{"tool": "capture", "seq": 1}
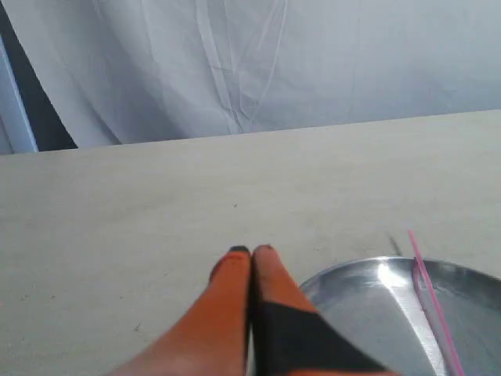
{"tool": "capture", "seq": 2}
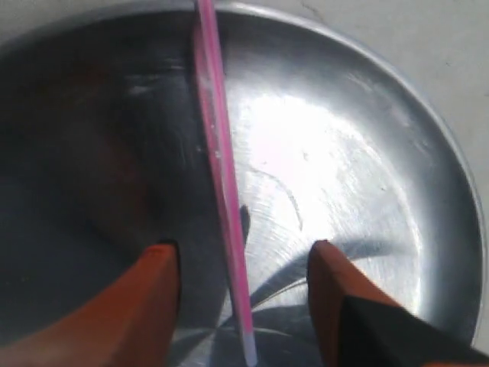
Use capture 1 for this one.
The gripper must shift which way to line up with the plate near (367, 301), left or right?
right

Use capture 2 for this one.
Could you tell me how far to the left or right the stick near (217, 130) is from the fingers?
1.1 cm left

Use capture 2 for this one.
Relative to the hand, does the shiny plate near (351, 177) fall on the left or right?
right

